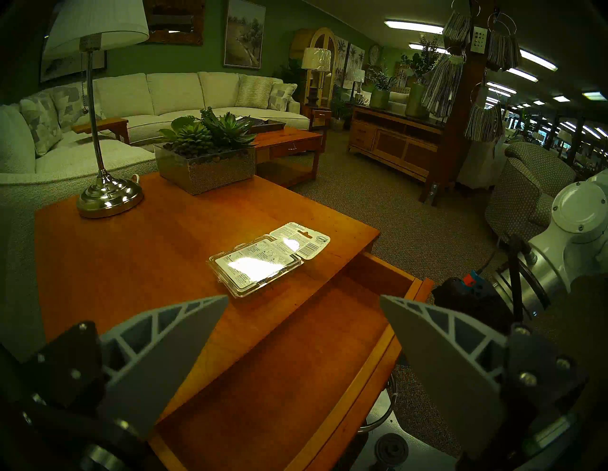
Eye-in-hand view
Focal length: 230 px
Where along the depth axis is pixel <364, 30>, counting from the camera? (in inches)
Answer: 169.2 inches
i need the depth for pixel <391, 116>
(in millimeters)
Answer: 2572 millimeters
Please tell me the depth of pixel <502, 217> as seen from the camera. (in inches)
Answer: 64.5 inches
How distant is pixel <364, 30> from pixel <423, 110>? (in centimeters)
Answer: 358.7 centimeters
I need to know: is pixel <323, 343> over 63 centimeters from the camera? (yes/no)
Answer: No
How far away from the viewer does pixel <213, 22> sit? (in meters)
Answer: 2.473 meters
